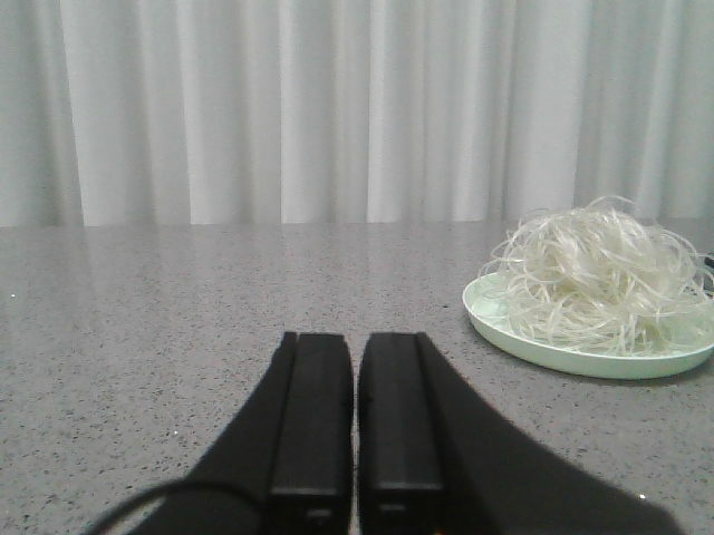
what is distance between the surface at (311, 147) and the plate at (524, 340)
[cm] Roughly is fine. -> 50 centimeters
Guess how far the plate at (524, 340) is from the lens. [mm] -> 364 millimeters
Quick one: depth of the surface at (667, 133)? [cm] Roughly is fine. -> 80 centimeters
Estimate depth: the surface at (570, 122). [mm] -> 783 millimeters
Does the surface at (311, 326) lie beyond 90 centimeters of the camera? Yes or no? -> no
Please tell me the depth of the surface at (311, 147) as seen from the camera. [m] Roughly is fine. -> 0.79 meters
